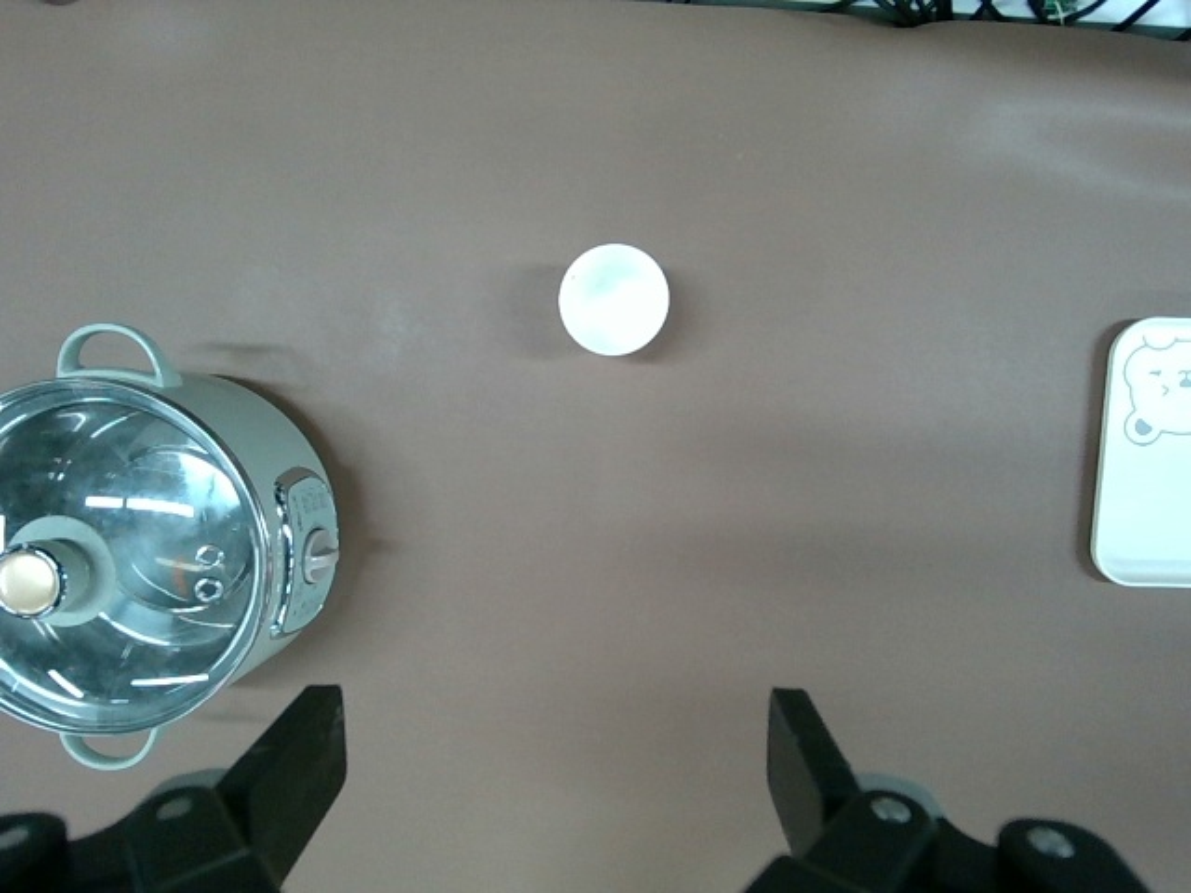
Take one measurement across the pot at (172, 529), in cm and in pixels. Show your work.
Real size ≈ 24.9 cm
Opposite edges: (169, 361), (169, 722)
Apparent size = 722 - 361 = 361 px
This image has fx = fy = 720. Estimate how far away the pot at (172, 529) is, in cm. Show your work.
Distance from the camera = focal length · real size / apparent size = 720 · 24.9 / 361 = 49.7 cm
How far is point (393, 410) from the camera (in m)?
0.598
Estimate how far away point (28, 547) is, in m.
0.426
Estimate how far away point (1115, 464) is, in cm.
59.2
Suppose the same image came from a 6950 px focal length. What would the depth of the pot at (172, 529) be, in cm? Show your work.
Distance from the camera = focal length · real size / apparent size = 6950 · 24.9 / 361 = 479.4 cm
